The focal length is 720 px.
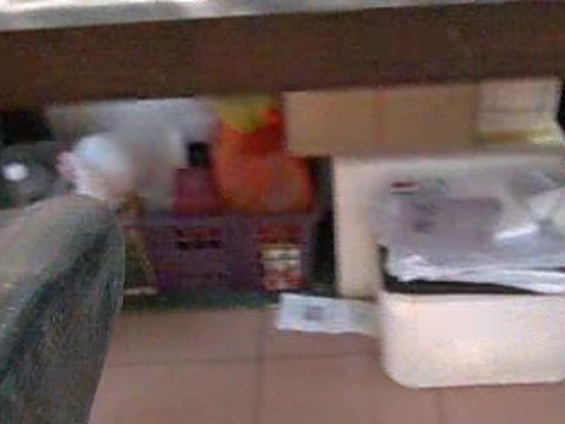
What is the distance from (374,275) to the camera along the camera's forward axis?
3.961ft

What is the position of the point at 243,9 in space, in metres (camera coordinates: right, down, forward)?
(-0.029, -0.152, 0.526)

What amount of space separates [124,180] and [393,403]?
1.886 feet

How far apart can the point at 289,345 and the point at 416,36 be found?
754 mm

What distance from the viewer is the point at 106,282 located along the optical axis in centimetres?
9.4

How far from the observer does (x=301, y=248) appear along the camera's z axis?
1236 millimetres

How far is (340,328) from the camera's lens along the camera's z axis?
3.982 feet

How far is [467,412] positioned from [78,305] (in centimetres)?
106.1

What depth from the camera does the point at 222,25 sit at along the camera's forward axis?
55.2cm

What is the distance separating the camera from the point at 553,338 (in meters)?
1.00

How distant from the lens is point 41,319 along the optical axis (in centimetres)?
7.2

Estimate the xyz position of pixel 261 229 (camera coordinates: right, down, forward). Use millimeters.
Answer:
(-35, 29, 1212)

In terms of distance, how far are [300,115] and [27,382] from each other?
3.438 ft

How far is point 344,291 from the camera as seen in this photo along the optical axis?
124.8cm

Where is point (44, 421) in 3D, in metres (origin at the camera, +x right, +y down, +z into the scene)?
(-0.024, 0.021, 0.073)

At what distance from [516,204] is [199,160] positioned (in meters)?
0.57

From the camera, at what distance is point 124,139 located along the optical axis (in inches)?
48.65
